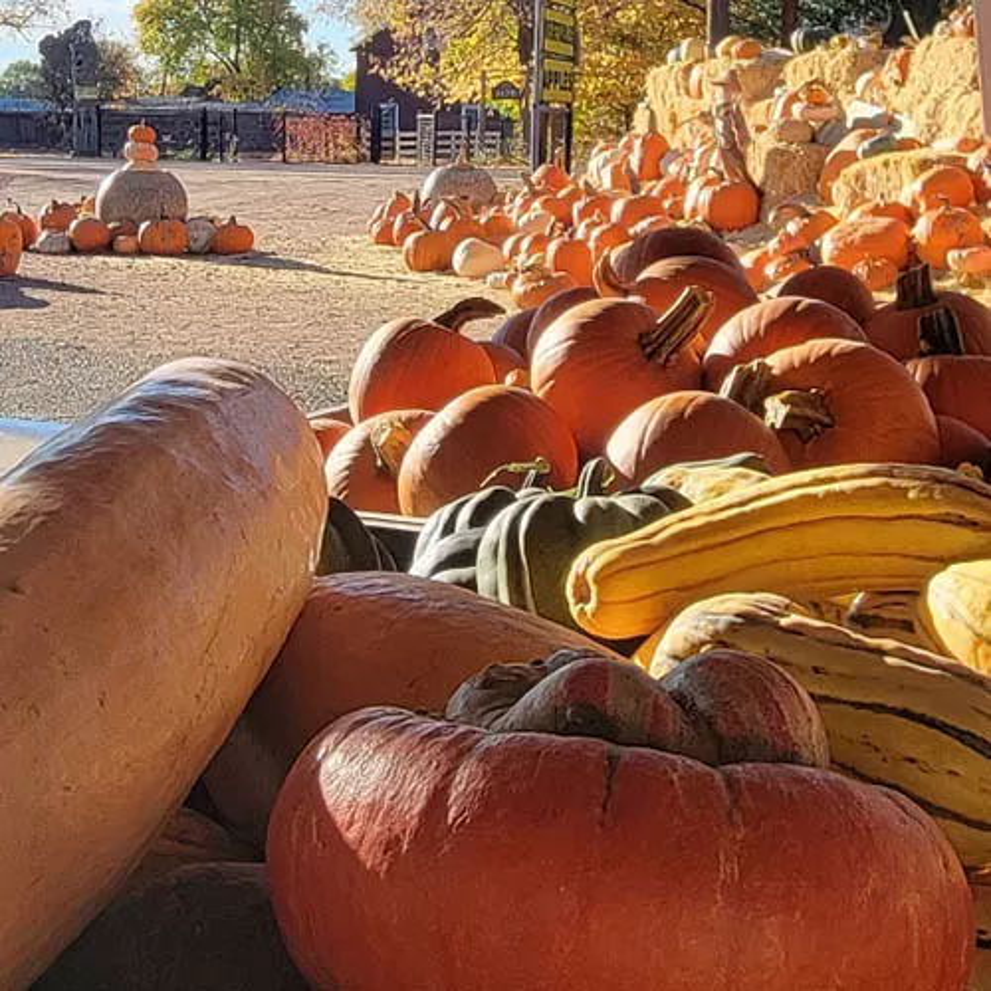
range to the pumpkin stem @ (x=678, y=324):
2.37 m
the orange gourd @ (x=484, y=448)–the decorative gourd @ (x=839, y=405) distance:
0.35 m
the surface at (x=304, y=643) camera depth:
1.42 m
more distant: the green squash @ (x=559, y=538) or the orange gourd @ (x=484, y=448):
the orange gourd
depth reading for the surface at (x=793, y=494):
1.52 m
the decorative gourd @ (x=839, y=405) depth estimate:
2.22 m
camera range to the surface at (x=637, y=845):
1.17 m
